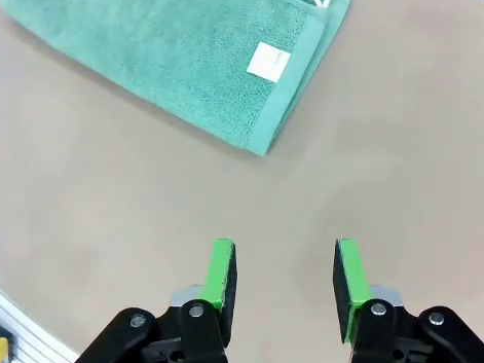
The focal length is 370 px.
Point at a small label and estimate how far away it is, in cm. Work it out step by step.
Location: (270, 63)
Edge pixels: (253, 56), (284, 69)
Size in the image = sqrt((284 - 253)^2 + (69 - 56)^2) = 34 px
True size ≈ 3.2 cm
Depth = focal length * true size / size in the image = 370 * 3.2 / 34 = 34.8 cm
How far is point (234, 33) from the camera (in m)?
0.341
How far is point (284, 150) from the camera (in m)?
0.352
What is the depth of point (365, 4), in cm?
34.0
